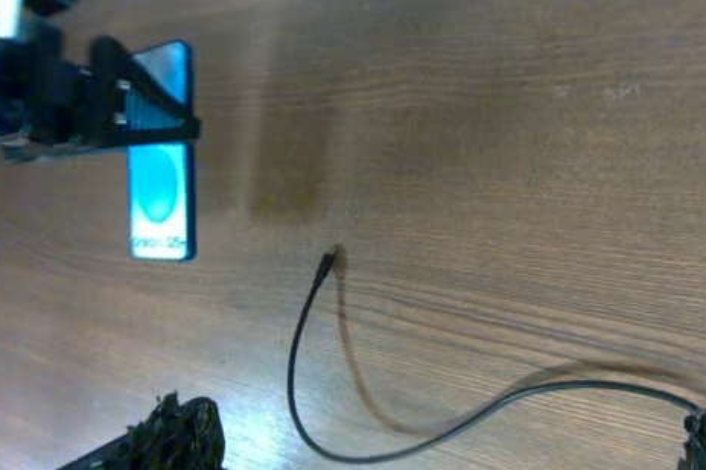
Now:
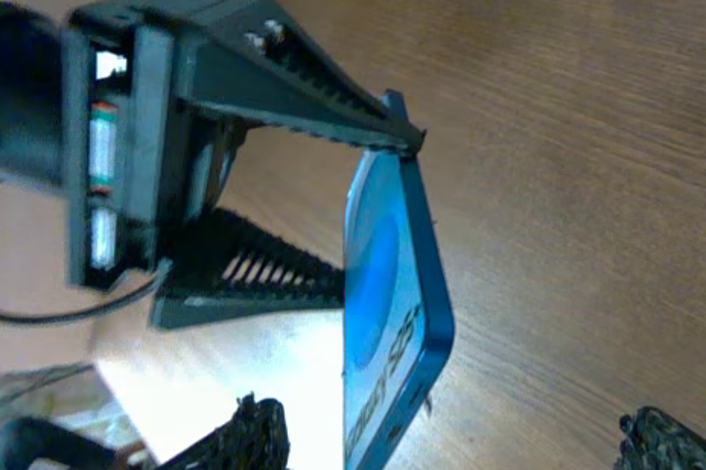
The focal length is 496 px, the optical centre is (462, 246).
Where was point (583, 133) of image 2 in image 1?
[250, 102]
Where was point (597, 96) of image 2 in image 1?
[253, 77]
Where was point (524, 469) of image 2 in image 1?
[259, 361]
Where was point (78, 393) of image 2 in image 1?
out of view
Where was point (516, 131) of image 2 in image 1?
[213, 119]
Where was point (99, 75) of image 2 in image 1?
out of view
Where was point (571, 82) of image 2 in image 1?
[238, 75]
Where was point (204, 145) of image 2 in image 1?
moved
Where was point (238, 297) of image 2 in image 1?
moved
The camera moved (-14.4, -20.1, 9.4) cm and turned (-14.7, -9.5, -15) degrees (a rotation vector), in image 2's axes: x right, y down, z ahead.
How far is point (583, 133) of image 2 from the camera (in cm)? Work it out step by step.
In image 1: (250, 102)
Lens distortion: small
With the camera's turn undone = (250, 102) rotated by (14.7, 9.5, 15) degrees = (385, -83)
Parallax in y = -83 - 133 = -216 px
Pixels from centre = -83 - 246 = -329 px
Depth = (focal length * move down - pixels from centre * move ahead) / parallax = (496 * (-20.1) - (-329) * 9.4) / (-216) = (-9969.6 - (-3092.6)) / (-216) = -6877 / (-216) = 31.8 cm
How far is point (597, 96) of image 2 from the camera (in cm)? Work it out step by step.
In image 1: (253, 77)
Lens distortion: small
With the camera's turn undone = (253, 77) rotated by (14.7, 9.5, 15) degrees = (393, -113)
Parallax in y = -113 - 96 = -209 px
Pixels from centre = -113 - 246 = -359 px
Depth = (focal length * move down - pixels from centre * move ahead) / parallax = (496 * (-20.1) - (-359) * 9.4) / (-209) = (-9969.6 - (-3374.6)) / (-209) = -6595 / (-209) = 31.6 cm
